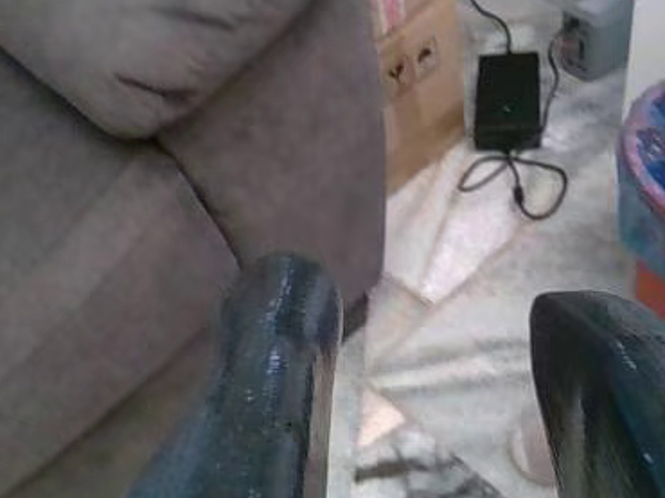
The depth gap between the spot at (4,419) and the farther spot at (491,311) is 13.3 in.
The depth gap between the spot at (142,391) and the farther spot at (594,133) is 14.8 in.
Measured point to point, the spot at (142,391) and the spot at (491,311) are 17.1 in apart.
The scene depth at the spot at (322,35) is 24.5 in.
